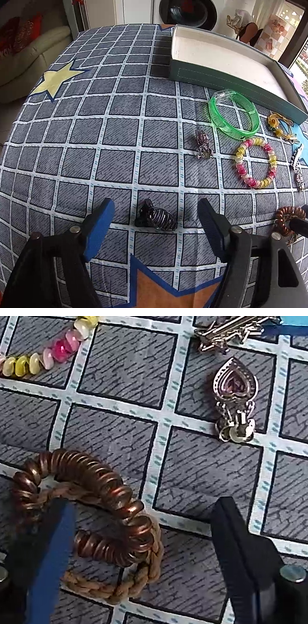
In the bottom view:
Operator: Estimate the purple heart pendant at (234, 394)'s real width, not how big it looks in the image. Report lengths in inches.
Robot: 0.6 in
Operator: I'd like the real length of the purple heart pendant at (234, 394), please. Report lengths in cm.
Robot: 3.5 cm
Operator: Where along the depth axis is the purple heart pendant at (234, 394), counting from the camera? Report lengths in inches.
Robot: 5.3 in
